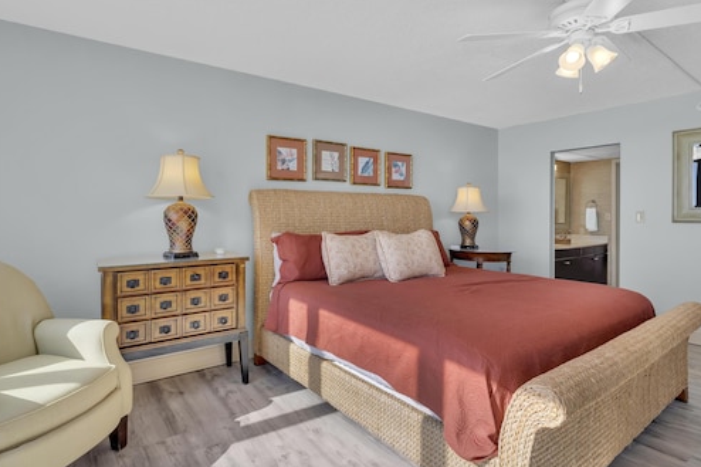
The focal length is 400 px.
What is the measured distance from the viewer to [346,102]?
12.6ft

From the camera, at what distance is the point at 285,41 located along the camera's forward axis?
8.52 feet

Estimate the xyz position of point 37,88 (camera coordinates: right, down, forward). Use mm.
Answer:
(-1999, -927, 2444)

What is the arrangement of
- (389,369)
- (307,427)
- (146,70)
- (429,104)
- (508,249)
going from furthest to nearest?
(508,249) → (429,104) → (146,70) → (307,427) → (389,369)

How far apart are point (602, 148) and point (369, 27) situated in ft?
12.1

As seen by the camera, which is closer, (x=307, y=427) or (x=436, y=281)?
(x=307, y=427)

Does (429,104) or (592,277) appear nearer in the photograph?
(429,104)

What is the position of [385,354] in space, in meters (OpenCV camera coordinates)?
(0.16, 0.57, 1.93)

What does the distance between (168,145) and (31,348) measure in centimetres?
155

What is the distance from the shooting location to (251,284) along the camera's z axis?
10.9 ft

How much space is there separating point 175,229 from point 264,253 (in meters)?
0.73

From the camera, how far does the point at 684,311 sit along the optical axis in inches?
92.8

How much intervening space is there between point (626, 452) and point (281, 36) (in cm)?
306

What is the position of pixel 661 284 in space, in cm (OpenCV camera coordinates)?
(306, 49, 400)

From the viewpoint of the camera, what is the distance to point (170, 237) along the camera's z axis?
2755 mm

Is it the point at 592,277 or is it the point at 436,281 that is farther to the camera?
the point at 592,277

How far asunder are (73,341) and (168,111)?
1.73 metres

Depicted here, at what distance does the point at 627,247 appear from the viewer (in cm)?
420

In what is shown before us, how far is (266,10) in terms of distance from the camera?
86.1 inches

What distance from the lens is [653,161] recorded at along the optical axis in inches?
157

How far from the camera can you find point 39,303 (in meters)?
2.13

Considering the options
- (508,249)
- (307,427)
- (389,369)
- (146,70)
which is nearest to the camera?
(389,369)

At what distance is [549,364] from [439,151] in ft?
11.1
